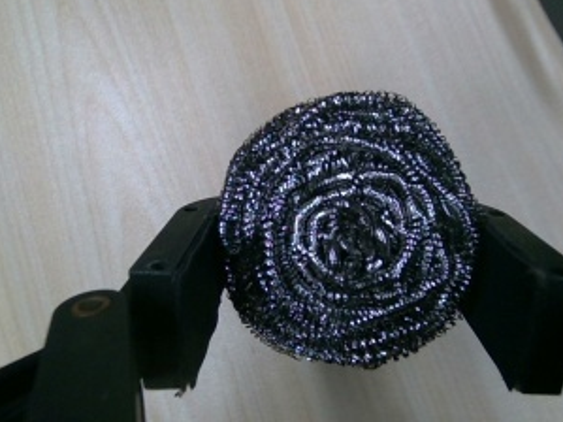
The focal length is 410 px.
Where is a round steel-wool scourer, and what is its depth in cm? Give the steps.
Pixel: (349, 208)
Edge pixels: (348, 93), (348, 364)
Apparent size = 364 - 93 = 271 px
Actual size ≈ 4.9 cm
Depth = focal length · actual size / apparent size = 410 · 4.9 / 271 = 7.4 cm
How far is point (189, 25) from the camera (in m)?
0.150
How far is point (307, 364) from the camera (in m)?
0.140
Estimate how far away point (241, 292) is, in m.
0.076
